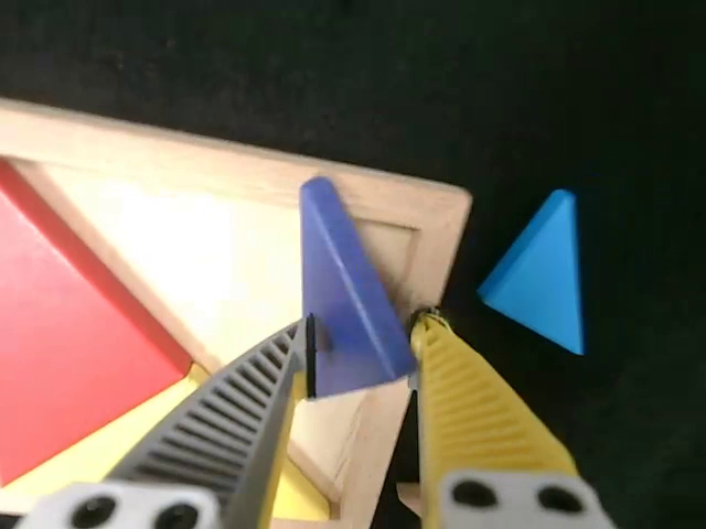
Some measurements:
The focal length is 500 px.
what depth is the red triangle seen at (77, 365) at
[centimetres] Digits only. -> 12.9
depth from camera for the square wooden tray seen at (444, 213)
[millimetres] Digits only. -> 117
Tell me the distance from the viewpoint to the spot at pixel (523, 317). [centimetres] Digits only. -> 13.0
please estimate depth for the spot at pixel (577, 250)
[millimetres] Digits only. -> 125
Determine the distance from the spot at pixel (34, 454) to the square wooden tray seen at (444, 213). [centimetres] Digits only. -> 12.9
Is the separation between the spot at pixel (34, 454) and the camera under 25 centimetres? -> Yes.
